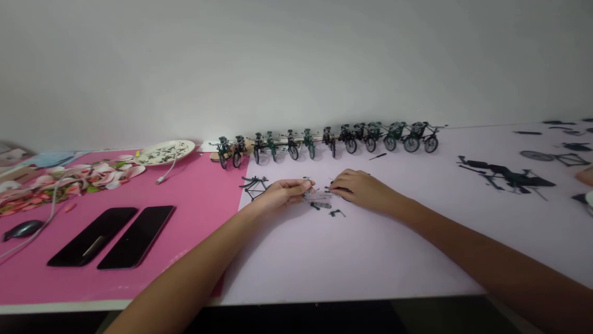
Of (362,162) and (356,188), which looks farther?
(362,162)

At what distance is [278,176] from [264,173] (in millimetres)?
47

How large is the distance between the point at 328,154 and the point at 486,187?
0.406 m

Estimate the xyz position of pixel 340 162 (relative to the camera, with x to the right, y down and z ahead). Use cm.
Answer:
(14.2, -2.2, 55.9)

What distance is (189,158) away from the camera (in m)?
0.602

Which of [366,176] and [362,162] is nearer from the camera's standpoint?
[366,176]

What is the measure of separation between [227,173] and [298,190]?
295mm

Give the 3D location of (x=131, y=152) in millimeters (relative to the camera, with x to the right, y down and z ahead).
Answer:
(-747, -87, 684)

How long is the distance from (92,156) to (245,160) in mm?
725

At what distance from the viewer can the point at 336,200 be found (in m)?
0.418

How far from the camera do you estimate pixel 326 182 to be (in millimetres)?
475

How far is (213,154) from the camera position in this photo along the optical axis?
0.607 metres

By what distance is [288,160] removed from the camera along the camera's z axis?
569 millimetres

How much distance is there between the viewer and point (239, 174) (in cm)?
51.6

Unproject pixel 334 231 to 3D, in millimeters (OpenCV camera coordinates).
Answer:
(72, 166, 336)

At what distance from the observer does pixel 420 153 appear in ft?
1.947

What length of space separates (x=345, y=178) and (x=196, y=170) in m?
0.477

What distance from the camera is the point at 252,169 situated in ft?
1.757

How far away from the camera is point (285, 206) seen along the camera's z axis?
377 millimetres

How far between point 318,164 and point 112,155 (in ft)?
2.915
